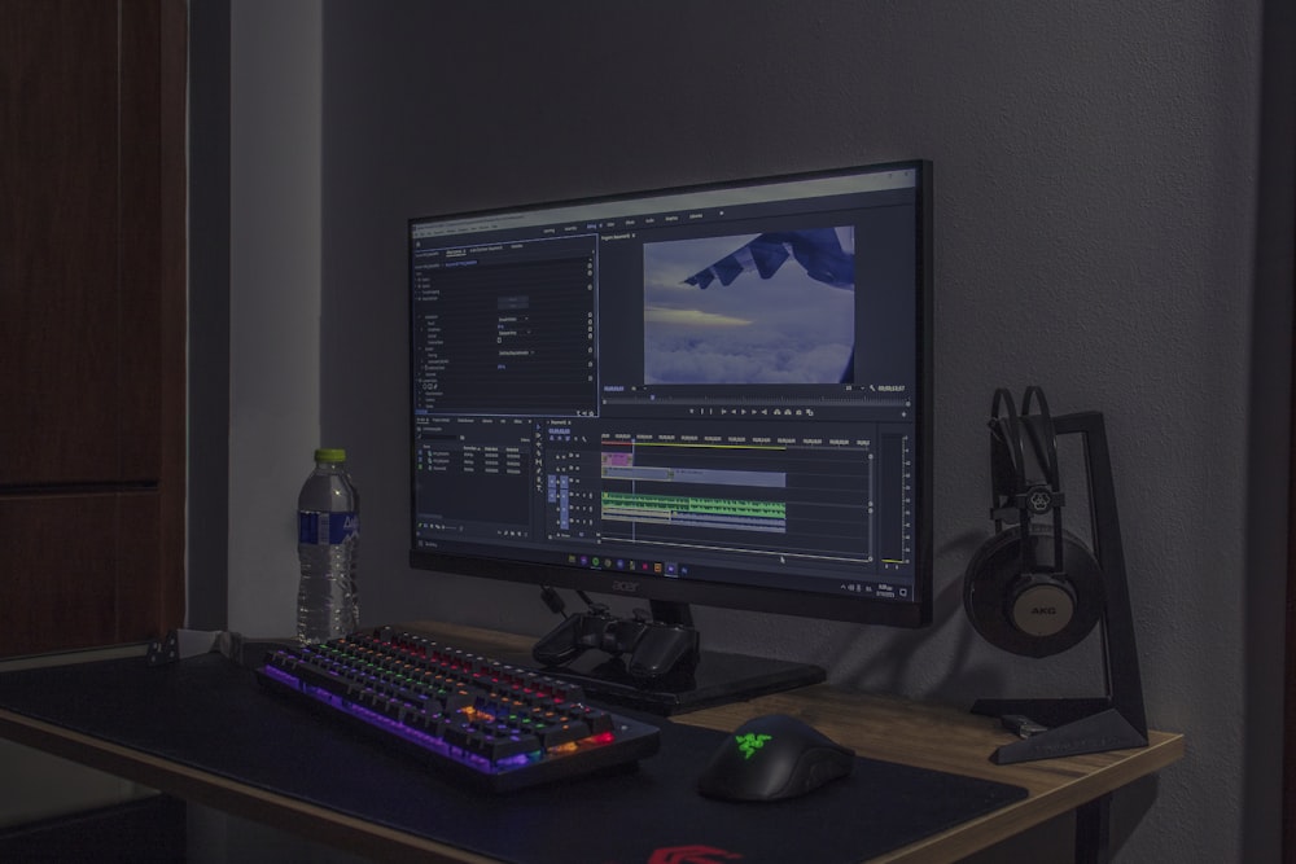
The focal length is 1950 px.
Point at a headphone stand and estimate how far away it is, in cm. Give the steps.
Position in the image: (1117, 636)
Edges: (1078, 753), (1102, 416)
Span in pixels = √((1102 − 1078)² + (753 − 416)²) = 338 px
Real span ≈ 26.8 cm
Depth = focal length × real span ÷ span in pixels = 1950 × 26.8 ÷ 338 = 154.6 cm
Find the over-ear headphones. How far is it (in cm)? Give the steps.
Position in the image: (1030, 542)
Edges: (1025, 391), (1038, 656)
Span in pixels = √((1038 − 1025)² + (656 − 391)²) = 265 px
Real span ≈ 21.1 cm
Depth = focal length × real span ÷ span in pixels = 1950 × 21.1 ÷ 265 = 155.3 cm
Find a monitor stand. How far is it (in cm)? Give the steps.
Position in the image: (686, 679)
Edges: (548, 671), (826, 674)
Span in pixels = √((826 − 548)² + (674 − 671)²) = 278 px
Real span ≈ 24.3 cm
Depth = focal length × real span ÷ span in pixels = 1950 × 24.3 ÷ 278 = 170.4 cm
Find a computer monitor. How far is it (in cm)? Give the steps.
Position in the image: (684, 398)
Edges: (412, 394), (929, 398)
Span in pixels = √((929 − 412)² + (398 − 394)²) = 517 px
Real span ≈ 45.7 cm
Depth = focal length × real span ÷ span in pixels = 1950 × 45.7 ÷ 517 = 172.4 cm
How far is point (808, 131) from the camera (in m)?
1.854
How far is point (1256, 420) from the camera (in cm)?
157.1
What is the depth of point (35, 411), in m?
2.209
